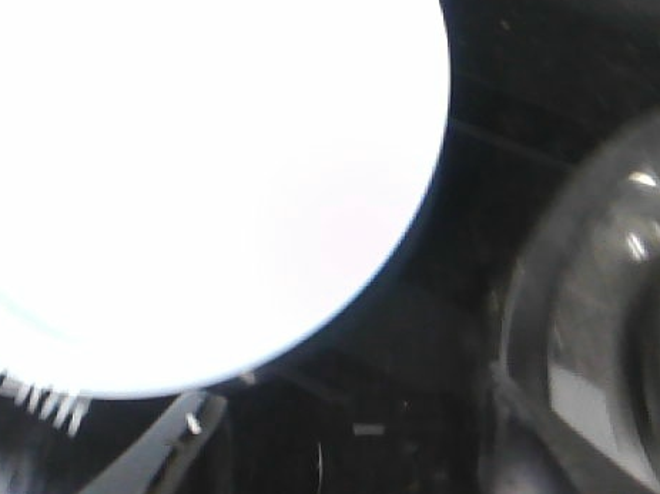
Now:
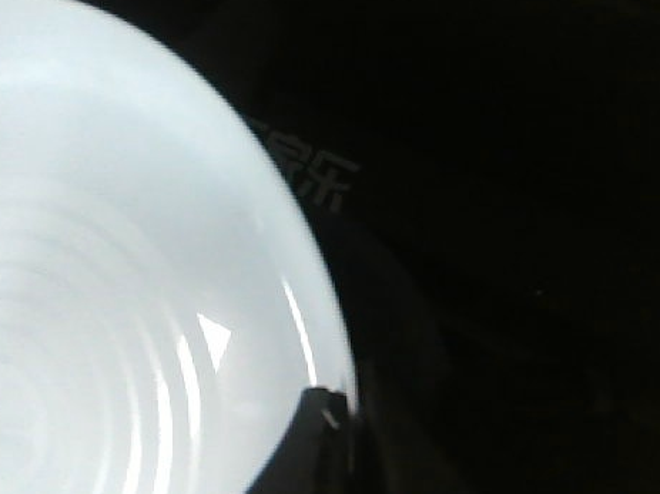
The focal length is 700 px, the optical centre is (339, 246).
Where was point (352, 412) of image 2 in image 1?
on the gripper
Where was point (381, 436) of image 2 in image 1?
on the gripper
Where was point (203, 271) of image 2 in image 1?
out of view
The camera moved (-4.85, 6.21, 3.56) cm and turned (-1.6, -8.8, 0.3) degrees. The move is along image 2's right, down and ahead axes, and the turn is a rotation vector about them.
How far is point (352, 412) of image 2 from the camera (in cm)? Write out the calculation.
Same point in image 1: it moves with the camera, so can't triangulate
Depth ~ 10.2 cm
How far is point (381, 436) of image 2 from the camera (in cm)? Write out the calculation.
Same point in image 1: it moves with the camera, so can't triangulate
Depth ~ 9.3 cm
